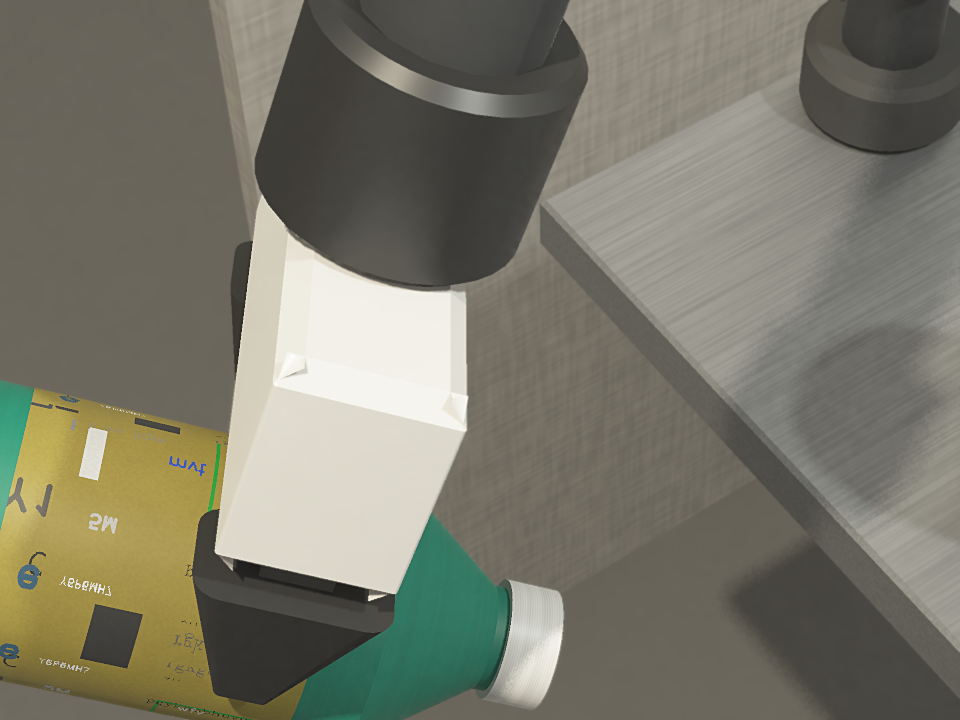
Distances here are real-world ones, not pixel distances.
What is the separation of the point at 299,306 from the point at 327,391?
0.022 meters

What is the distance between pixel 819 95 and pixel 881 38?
3.7cm

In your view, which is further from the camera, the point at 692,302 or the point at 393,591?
the point at 692,302

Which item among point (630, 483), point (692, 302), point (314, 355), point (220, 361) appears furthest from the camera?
point (220, 361)

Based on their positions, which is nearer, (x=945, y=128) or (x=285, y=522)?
(x=285, y=522)

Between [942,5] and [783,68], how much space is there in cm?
55.4

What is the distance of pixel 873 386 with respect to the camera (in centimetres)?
80.2

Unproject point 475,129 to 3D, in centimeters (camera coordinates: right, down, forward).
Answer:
(-0.1, -4.3, 40.6)

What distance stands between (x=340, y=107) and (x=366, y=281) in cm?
3.8

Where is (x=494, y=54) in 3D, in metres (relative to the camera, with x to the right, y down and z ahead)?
(0.003, -0.058, 0.407)

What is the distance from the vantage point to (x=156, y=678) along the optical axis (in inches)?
19.29

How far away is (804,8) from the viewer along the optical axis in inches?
53.35

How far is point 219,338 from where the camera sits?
6.156ft

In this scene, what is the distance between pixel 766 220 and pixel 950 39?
0.345ft

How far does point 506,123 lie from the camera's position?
40.7cm

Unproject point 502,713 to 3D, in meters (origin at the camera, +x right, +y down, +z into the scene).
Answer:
(0.017, 0.269, 1.642)

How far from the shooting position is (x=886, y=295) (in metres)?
0.829

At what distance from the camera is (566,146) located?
130.8cm

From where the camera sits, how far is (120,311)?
1899 mm

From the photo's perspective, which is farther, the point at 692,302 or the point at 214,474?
the point at 692,302

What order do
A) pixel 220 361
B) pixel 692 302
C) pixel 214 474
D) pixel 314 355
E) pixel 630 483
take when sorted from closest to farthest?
pixel 314 355 < pixel 214 474 < pixel 692 302 < pixel 630 483 < pixel 220 361

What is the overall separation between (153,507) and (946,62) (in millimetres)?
477

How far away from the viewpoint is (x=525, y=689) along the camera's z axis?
52.2 centimetres
